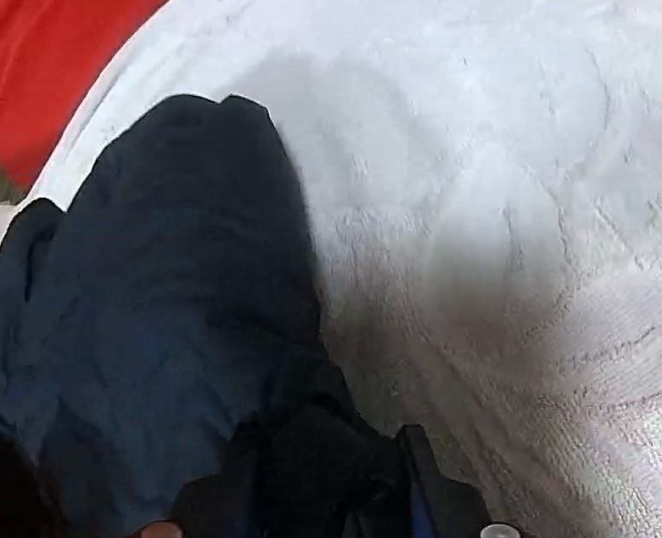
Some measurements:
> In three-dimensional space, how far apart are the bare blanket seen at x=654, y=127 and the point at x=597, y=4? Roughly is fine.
0.06 m
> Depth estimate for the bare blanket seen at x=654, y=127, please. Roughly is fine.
0.12 m
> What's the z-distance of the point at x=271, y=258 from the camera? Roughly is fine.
0.16 m
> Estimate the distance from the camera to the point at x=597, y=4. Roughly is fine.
0.14 m
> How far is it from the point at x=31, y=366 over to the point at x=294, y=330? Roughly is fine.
0.19 m
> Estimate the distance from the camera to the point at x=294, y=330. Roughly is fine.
0.15 m
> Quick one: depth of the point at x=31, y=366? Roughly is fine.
0.26 m
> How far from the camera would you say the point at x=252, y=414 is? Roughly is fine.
0.13 m
